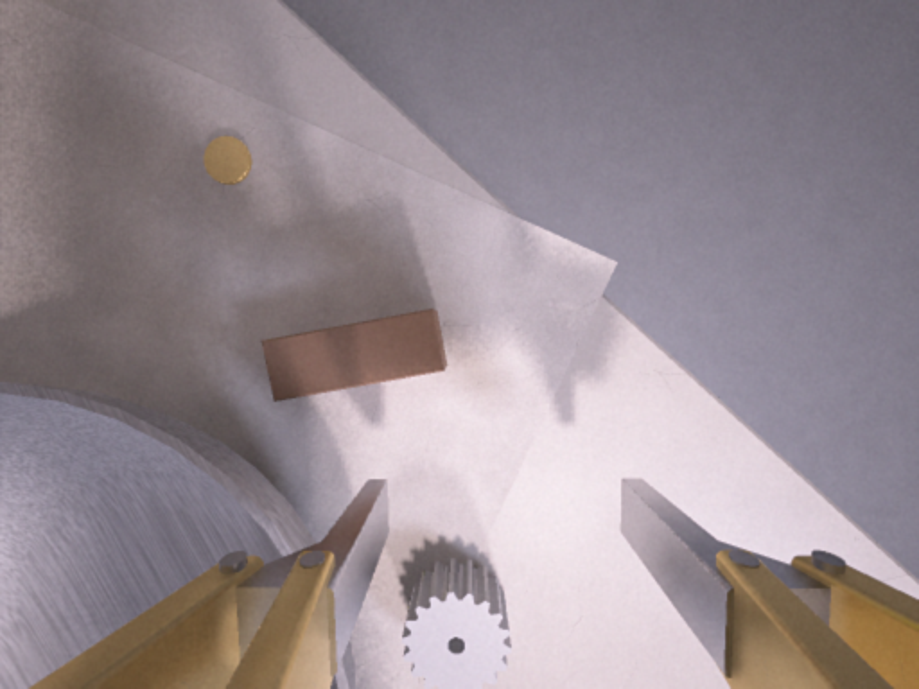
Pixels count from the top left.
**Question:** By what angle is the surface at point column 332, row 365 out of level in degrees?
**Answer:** 0

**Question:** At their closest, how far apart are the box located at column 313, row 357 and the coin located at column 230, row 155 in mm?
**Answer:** 66

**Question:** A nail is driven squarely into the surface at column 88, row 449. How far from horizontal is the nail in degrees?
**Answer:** 55

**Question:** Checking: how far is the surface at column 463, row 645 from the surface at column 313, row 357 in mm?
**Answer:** 120

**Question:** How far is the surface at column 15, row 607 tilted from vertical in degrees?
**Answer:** 63

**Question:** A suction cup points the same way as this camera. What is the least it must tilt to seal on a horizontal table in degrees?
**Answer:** 3

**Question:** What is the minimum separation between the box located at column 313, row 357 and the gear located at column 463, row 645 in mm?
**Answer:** 80

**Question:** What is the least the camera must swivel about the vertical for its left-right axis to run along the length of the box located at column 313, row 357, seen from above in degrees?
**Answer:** 10

